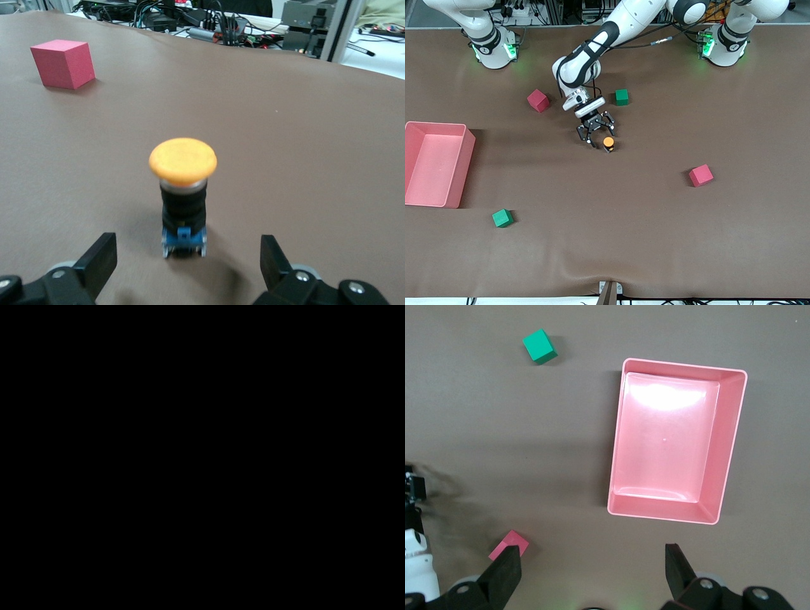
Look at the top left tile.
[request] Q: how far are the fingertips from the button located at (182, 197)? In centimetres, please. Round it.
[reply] 5 cm.
